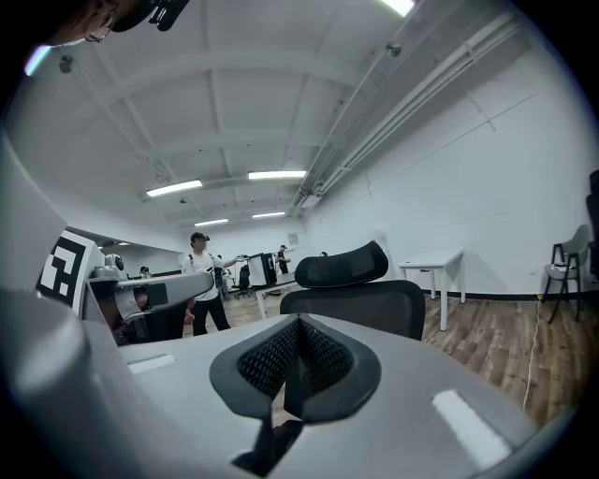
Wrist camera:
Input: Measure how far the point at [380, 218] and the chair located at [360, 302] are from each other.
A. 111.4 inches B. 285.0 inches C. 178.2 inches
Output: A.
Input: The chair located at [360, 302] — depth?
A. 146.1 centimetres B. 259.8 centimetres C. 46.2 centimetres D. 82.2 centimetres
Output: C.
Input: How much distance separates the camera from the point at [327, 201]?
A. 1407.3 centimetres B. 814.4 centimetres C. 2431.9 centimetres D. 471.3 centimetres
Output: D.
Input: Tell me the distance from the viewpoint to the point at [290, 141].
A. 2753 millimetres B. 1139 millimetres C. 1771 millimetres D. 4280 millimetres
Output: A.
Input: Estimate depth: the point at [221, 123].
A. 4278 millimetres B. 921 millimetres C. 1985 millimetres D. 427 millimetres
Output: C.
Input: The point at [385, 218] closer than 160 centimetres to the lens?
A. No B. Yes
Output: A.
